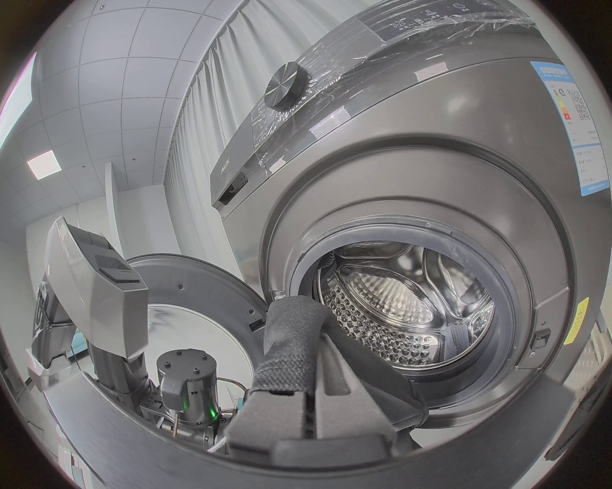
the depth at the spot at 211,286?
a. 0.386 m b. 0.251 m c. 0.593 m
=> b
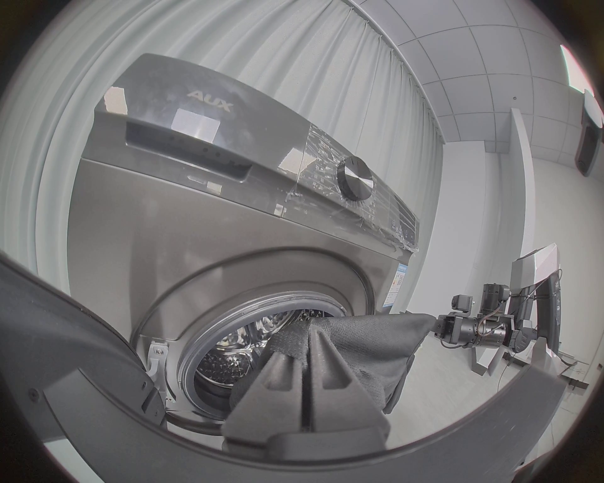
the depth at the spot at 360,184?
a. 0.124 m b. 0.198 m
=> b
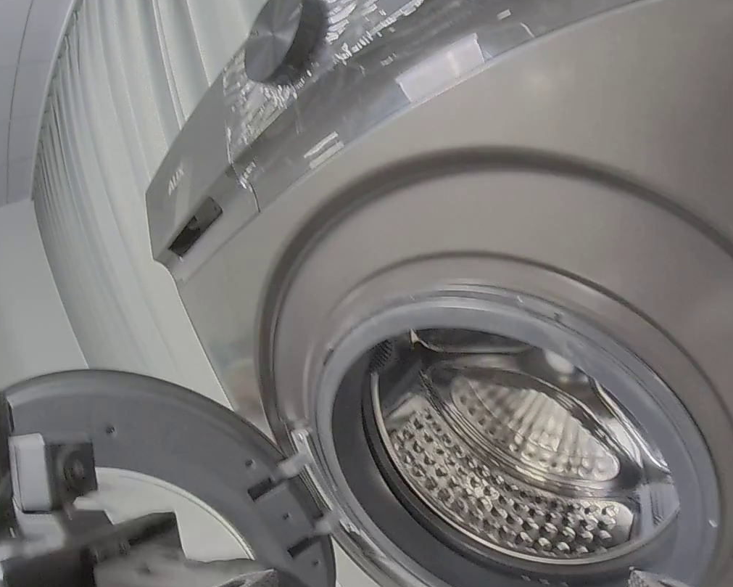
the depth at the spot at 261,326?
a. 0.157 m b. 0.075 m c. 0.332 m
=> c
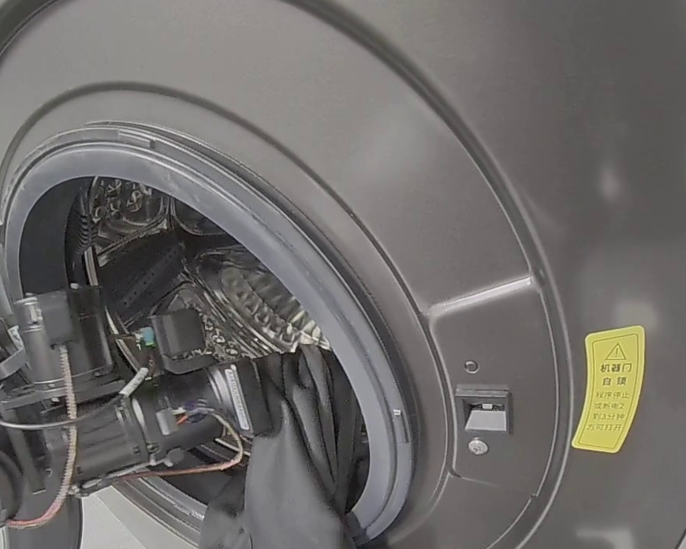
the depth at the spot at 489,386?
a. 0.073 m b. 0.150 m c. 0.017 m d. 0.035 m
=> b
